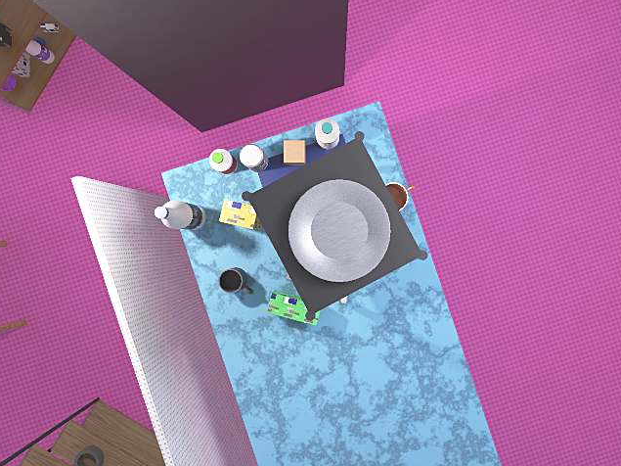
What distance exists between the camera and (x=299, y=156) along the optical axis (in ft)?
5.146

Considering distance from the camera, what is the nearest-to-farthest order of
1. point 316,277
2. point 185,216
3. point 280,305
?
point 316,277 < point 185,216 < point 280,305

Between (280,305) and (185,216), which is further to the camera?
(280,305)

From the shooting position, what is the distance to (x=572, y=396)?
98.50 inches

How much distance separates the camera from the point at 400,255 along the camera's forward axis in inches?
40.58

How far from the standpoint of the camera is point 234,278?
5.364 ft

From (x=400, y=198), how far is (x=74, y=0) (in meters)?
0.970

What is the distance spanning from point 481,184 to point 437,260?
0.421m

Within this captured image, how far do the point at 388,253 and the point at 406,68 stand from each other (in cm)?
175.9

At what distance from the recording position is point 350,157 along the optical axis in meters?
1.037

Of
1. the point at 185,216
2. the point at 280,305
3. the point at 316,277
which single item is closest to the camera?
the point at 316,277

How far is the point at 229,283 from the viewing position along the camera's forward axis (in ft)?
5.366

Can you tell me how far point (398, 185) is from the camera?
5.011 ft

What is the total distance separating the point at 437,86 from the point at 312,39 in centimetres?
90.6

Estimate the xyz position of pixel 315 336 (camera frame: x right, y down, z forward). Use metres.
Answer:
(0.015, 0.310, 1.626)

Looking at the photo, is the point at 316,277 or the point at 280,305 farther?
the point at 280,305

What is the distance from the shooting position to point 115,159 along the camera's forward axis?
103.00 inches

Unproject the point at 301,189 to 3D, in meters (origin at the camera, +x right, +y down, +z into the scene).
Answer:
(-0.017, -0.084, 1.041)

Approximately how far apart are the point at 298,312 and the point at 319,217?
583 millimetres

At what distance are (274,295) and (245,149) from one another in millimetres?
420

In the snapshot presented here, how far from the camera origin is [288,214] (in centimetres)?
104.2

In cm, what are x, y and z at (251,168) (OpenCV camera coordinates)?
(-16.7, -18.3, 155.5)
